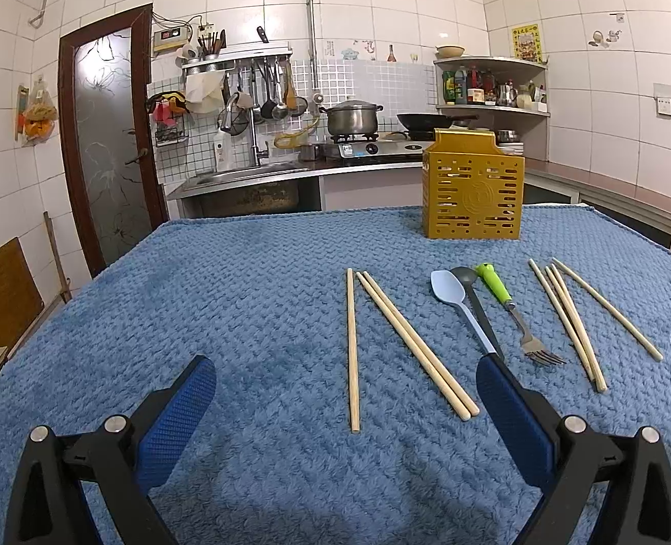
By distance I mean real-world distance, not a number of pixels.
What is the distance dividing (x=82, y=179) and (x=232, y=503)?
80.20 inches

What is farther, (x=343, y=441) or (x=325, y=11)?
(x=325, y=11)

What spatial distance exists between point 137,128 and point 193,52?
1.713 ft

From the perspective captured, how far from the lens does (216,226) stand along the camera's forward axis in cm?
60.6

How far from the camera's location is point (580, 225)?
492mm

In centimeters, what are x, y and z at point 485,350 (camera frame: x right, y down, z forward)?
(11.9, 6.2, 22.5)

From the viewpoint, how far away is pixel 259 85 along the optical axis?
4.697 ft

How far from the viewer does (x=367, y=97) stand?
1674mm

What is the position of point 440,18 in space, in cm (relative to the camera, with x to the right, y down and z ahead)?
(70.3, -173.3, 154.3)

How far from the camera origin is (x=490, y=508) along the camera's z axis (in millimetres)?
114

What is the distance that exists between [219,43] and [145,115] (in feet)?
1.85

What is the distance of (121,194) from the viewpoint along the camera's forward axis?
151.6 centimetres

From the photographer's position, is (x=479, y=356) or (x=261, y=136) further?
(x=261, y=136)

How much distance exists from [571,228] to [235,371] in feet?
1.98

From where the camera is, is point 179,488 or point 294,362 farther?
point 294,362

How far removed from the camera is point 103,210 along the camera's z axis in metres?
1.51

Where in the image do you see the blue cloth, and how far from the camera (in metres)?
[242, 302], 0.330 metres

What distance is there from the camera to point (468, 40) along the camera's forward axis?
1.66m
